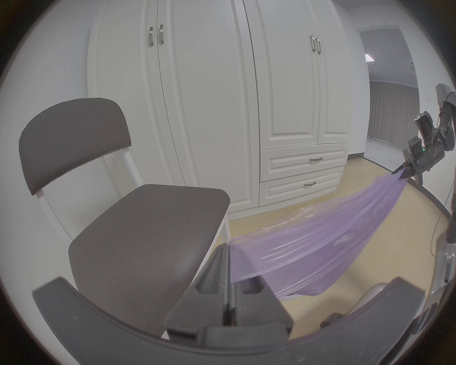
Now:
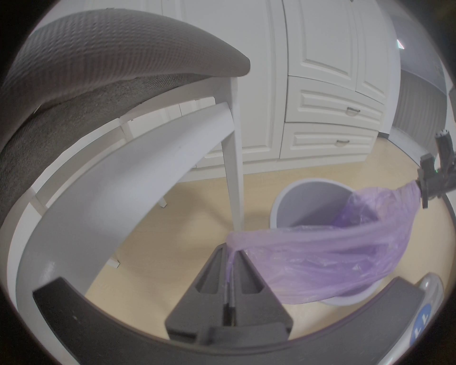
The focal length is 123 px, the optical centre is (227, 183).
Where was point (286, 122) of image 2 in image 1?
[260, 182]
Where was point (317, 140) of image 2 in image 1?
[287, 188]
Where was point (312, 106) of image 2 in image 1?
[280, 167]
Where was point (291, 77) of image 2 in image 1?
[262, 151]
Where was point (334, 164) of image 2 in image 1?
[305, 201]
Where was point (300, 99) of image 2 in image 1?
[270, 165]
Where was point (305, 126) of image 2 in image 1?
[275, 181]
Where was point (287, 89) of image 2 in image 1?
[260, 160]
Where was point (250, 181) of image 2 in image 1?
[238, 226]
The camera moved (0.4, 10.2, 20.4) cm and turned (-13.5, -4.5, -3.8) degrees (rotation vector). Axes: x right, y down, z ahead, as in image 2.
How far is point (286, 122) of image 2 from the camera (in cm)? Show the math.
Same point in image 1: (260, 182)
Lens distortion: too large to triangulate
Depth by eye ≈ 45.1 cm
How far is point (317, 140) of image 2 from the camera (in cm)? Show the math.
Same point in image 1: (287, 188)
Lens distortion: too large to triangulate
Depth by eye ≈ 50.9 cm
